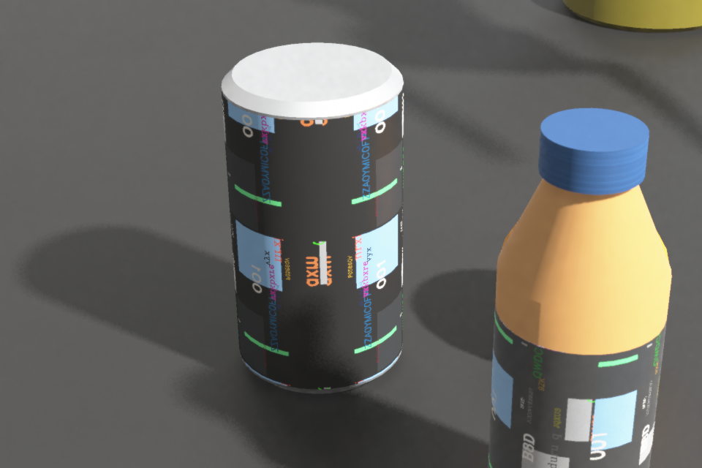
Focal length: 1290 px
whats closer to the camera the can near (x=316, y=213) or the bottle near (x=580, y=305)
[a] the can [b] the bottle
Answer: [b] the bottle
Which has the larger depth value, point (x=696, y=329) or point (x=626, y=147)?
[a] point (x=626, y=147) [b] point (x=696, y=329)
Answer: [b] point (x=696, y=329)
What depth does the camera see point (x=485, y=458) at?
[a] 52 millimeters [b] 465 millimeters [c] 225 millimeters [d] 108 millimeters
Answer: [b] 465 millimeters
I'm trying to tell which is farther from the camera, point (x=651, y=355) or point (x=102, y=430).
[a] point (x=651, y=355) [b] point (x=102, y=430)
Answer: [b] point (x=102, y=430)
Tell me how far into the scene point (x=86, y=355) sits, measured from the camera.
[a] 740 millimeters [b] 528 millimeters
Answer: [b] 528 millimeters
